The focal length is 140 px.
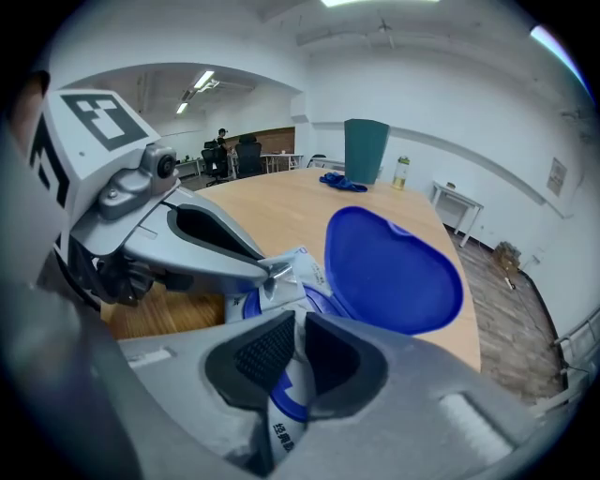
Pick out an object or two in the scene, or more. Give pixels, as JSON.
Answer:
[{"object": "lid", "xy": [395, 273]}]

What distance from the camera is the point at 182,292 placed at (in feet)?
0.243

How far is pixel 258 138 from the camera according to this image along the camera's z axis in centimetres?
343.1

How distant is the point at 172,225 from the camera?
0.073 meters

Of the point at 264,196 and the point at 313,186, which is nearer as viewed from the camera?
the point at 264,196

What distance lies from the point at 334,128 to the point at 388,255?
127.40 inches

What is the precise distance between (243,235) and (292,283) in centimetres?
6.1

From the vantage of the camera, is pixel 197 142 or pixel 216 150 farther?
pixel 197 142

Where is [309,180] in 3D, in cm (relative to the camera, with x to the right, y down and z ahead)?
(3.4, -26.8, 59.6)

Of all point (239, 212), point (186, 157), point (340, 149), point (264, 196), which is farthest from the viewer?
point (186, 157)

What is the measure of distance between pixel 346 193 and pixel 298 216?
10.04 inches

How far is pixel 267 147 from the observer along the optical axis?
3427 mm

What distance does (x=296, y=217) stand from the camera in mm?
289

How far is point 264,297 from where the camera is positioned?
0.353 feet

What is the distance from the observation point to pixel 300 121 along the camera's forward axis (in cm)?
254.8

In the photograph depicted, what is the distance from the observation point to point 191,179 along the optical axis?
4096 mm

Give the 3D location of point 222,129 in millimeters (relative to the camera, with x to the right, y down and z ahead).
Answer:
(-2684, -3758, 3681)
